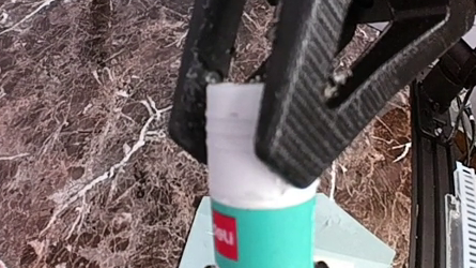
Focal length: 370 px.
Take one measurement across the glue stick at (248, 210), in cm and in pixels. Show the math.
Actual size ≈ 2.1 cm
Endpoints: (212, 212), (313, 208)
Size in pixels = sqrt((313 - 212)^2 + (212 - 208)^2) = 101 px
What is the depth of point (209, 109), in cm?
7.4
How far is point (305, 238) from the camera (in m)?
0.072
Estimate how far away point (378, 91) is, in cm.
7.6
